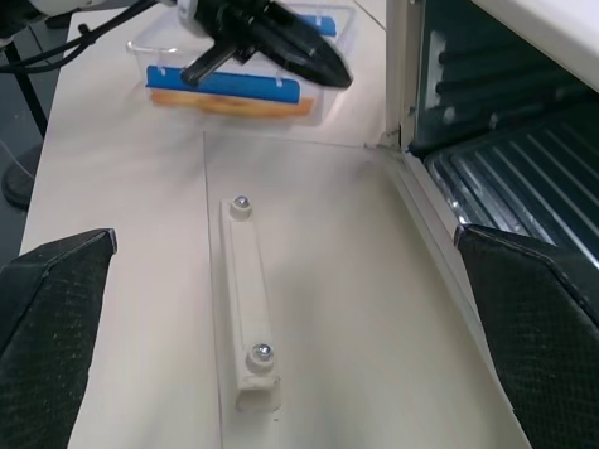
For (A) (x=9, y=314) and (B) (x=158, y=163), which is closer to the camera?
(A) (x=9, y=314)

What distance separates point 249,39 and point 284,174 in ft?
0.408

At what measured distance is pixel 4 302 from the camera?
0.065 meters

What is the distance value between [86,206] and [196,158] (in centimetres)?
9.8

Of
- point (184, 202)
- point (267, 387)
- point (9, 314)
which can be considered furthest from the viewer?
point (184, 202)

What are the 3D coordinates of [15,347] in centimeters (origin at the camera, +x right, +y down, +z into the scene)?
(-3.5, 1.5, 6.0)

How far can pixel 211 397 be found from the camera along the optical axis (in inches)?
10.46

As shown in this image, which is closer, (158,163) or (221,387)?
(221,387)

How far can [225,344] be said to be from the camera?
0.288 metres

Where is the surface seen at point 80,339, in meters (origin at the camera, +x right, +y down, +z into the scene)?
(-0.036, 0.019, 0.081)

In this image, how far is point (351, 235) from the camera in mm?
347

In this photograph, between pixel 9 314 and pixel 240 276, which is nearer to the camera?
pixel 9 314

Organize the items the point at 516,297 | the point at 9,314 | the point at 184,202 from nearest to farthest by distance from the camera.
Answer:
the point at 9,314 < the point at 516,297 < the point at 184,202

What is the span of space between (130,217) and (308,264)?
143mm

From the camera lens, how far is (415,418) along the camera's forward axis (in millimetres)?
256

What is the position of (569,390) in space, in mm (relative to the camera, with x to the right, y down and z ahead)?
(37, 23, 71)

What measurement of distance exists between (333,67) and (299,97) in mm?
129

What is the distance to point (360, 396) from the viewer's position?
26.4 cm

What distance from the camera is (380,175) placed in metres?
0.393

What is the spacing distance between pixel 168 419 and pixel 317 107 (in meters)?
0.286

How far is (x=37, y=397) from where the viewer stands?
0.065m

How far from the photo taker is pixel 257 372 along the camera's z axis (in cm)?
25.0

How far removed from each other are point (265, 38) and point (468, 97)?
14.6 cm
